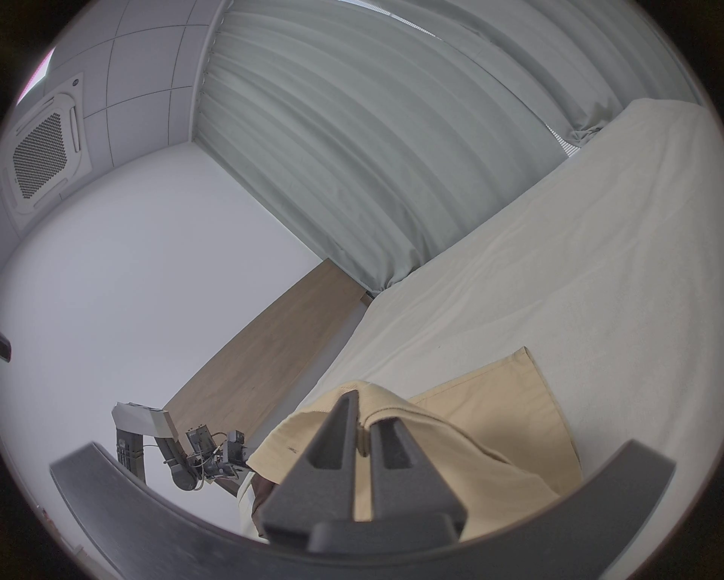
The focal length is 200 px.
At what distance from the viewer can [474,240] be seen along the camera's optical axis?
0.759m

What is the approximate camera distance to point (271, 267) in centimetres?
125.2

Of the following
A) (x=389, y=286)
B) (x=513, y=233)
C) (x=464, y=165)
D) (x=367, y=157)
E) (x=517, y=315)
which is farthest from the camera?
(x=389, y=286)

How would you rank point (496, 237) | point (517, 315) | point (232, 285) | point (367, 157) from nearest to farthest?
point (517, 315) < point (496, 237) < point (367, 157) < point (232, 285)

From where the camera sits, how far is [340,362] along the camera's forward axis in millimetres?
912

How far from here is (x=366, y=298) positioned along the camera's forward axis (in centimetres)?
147.6

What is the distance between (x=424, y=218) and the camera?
996mm

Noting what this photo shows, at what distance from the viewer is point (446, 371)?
1.179 ft

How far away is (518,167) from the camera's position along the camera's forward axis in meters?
0.624

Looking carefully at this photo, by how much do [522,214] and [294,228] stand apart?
1.398 m

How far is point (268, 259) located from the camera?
126.5 cm

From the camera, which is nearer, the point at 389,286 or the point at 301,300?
the point at 301,300

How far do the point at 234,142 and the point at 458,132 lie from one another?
1.620 metres

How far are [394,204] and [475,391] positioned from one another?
1018 mm

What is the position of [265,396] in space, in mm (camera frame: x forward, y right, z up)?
(840, -474, -521)

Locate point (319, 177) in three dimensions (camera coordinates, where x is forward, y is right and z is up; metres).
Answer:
(1.116, -0.258, 0.716)

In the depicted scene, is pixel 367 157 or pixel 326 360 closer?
pixel 367 157

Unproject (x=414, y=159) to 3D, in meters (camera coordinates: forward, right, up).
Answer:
(0.825, 0.261, 0.636)

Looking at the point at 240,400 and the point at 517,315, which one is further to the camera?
the point at 240,400

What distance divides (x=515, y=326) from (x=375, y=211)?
37.99 inches

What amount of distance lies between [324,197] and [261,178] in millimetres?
587

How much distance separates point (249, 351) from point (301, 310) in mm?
393

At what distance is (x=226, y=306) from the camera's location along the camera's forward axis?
983 mm
